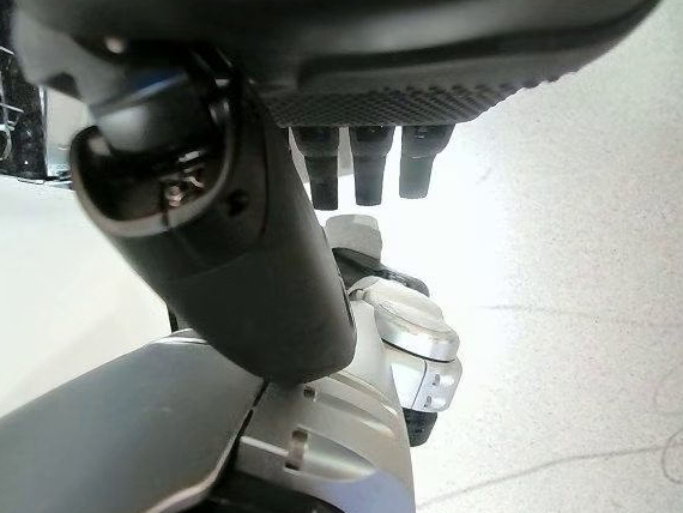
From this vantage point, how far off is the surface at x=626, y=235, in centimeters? 56.7 centimeters
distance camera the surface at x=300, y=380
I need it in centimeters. 9.9 centimeters
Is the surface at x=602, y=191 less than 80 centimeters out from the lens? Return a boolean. True
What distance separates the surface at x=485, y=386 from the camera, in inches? 23.4 inches
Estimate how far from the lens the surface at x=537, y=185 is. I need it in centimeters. 58.2 centimeters
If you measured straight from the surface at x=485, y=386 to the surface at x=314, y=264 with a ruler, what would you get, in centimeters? 62.0 centimeters
